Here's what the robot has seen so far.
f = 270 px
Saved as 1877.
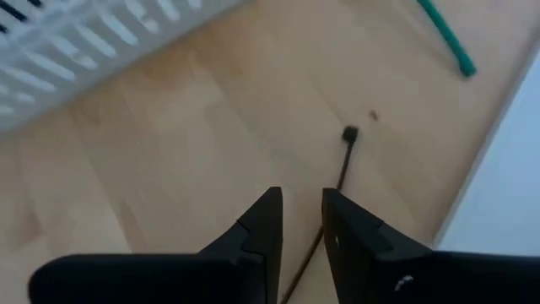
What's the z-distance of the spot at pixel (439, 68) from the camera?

I'd say 151 millimeters.

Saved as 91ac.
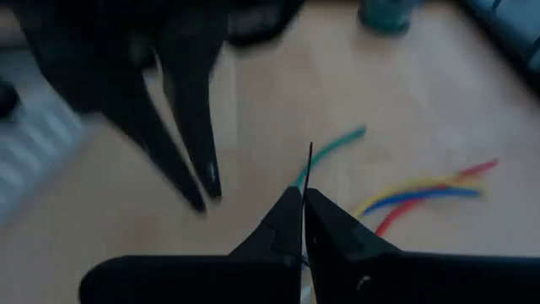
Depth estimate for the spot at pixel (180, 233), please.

I'd say 187 millimeters.

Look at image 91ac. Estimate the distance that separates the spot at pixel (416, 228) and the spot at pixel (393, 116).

approx 106 millimeters

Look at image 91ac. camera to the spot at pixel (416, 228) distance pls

Depth: 193 millimeters.

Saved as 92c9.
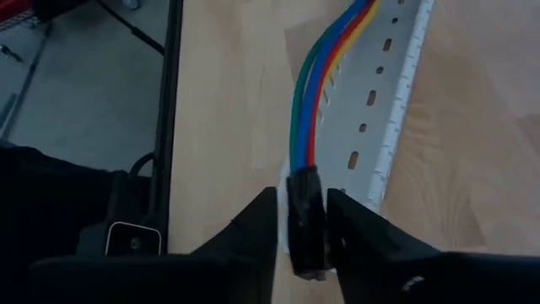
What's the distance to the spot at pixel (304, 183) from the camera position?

Close to 93 millimeters.

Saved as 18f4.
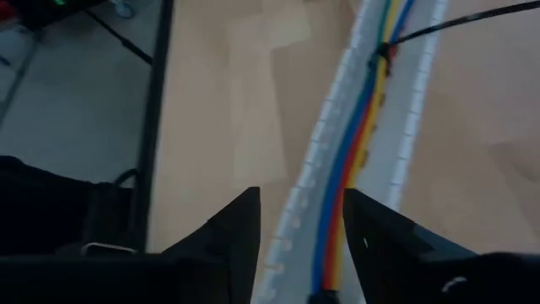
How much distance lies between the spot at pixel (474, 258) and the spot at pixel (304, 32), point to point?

256 millimeters

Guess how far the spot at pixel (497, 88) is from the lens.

The camera is 183 millimeters from the spot at pixel (497, 88).

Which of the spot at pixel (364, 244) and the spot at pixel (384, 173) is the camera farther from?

Looks like the spot at pixel (384, 173).

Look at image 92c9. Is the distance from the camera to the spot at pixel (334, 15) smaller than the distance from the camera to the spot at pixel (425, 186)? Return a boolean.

False

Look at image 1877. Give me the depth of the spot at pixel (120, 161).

Roughly 169 millimeters from the viewpoint.

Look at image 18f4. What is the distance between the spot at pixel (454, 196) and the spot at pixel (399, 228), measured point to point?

123 millimeters or so.

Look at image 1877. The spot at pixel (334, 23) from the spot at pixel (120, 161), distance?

Straight line: 157 millimeters.

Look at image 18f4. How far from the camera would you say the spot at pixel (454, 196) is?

Looks like 164 millimeters.

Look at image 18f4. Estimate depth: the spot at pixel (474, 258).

It's about 44 millimeters away.

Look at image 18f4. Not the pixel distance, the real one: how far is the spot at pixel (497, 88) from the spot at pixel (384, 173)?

It comes to 95 millimeters.

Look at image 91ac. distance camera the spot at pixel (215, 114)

The spot at pixel (215, 114) sits about 248 millimeters away.

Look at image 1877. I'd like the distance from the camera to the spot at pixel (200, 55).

The depth is 179 millimeters.

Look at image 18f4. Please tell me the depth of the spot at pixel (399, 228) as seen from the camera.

Somewhere near 70 millimeters.

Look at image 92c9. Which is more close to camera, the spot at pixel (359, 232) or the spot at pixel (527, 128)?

The spot at pixel (359, 232) is nearer.

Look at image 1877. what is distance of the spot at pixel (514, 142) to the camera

Roughly 132 millimeters from the viewpoint.

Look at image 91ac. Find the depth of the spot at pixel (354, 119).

I'd estimate 251 millimeters.

